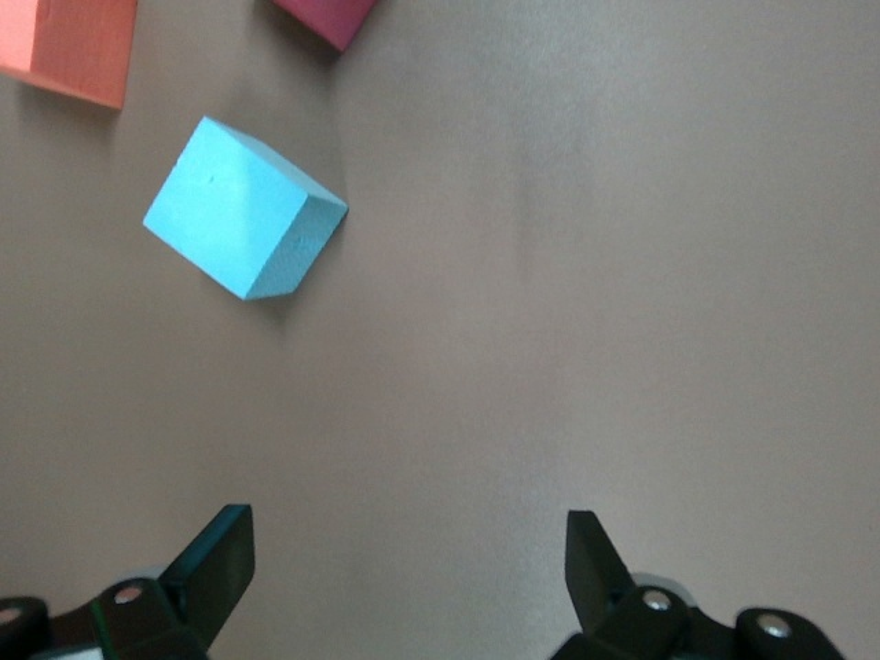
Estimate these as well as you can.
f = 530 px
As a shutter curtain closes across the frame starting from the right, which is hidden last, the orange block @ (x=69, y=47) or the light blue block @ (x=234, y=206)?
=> The orange block
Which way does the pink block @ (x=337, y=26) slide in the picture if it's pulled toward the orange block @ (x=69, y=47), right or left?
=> Left
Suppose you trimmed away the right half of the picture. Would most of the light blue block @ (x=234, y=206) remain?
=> Yes
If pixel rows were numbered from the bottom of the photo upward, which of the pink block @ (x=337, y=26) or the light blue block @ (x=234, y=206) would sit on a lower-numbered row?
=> The light blue block
